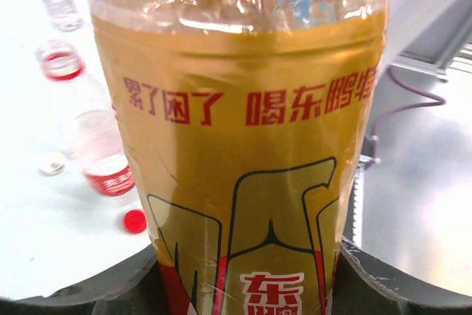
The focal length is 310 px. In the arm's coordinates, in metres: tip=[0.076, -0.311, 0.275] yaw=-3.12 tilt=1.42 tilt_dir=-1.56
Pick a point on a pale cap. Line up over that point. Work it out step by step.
Pale cap: pixel (52, 165)
Going straight down, the gripper lands at: (254, 231)
Gap right in the picture: about -0.265 m
Gap up in the picture: about 0.201 m
Picture right, in the arm's axes = (cos(yaw), sin(yaw)) = (cos(-3.12), sin(-3.12)) = (-1.000, -0.022)
Picture up, in the arm's axes = (-sin(yaw), cos(yaw)) = (0.022, -1.000)
Move = gap right * picture right + gap up * picture up = -0.265 * (-1.000, -0.022) + 0.201 * (0.022, -1.000) = (0.269, -0.195) m
Goal = tip + move = (0.076, -0.311) + (0.269, -0.195) = (0.345, -0.506) m
Length of the move = sqrt(0.269^2 + (-0.195)^2) = 0.332 m
Lined up before the move (within 0.02 m)? 0.332 >= 0.02, so no
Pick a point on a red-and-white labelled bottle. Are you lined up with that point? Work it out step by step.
Red-and-white labelled bottle: pixel (92, 136)
Going straight down, the gripper lands at: (254, 231)
Gap right in the picture: about -0.152 m
Gap up in the picture: about 0.147 m
Picture right, in the arm's axes = (cos(yaw), sin(yaw)) = (cos(-3.12), sin(-3.12)) = (-1.000, -0.022)
Picture up, in the arm's axes = (-sin(yaw), cos(yaw)) = (0.022, -1.000)
Move = gap right * picture right + gap up * picture up = -0.152 * (-1.000, -0.022) + 0.147 * (0.022, -1.000) = (0.155, -0.144) m
Goal = tip + move = (0.076, -0.311) + (0.155, -0.144) = (0.231, -0.455) m
Length of the move = sqrt(0.155^2 + (-0.144)^2) = 0.212 m
Lined up (within 0.02 m)? 0.212 >= 0.02, so no
